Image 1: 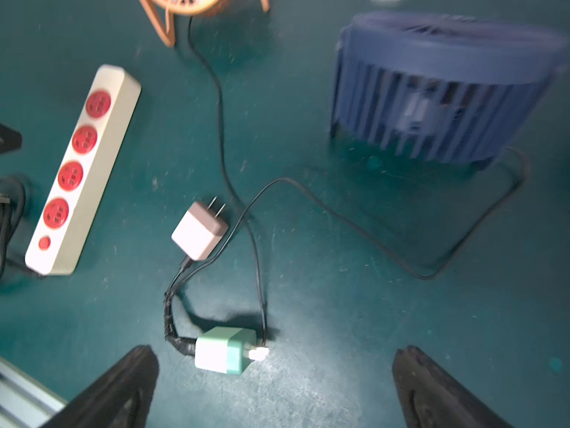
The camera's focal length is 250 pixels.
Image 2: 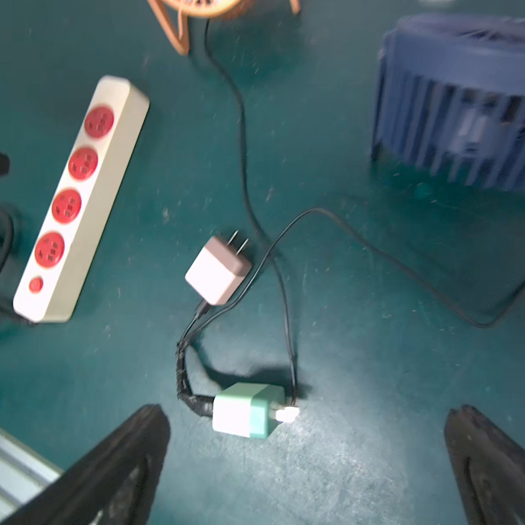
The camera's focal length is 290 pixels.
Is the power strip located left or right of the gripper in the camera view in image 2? left
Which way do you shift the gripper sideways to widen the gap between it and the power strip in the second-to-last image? right
